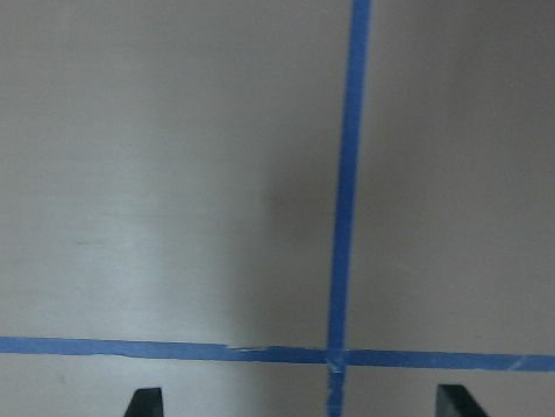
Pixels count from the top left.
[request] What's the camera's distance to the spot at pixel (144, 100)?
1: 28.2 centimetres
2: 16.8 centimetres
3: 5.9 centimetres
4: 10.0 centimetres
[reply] 1
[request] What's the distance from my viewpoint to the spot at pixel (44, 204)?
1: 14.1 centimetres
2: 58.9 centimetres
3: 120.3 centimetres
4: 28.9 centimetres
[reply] 4
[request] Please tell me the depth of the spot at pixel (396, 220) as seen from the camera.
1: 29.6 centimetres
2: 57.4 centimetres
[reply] 1
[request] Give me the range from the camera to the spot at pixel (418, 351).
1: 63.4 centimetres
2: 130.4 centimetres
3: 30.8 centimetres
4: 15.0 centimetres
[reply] 3
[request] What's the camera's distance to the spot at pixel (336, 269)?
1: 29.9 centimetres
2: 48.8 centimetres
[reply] 1
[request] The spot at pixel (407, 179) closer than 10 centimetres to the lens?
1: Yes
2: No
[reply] 2
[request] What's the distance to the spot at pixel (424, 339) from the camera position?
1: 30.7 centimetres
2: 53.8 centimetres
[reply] 1
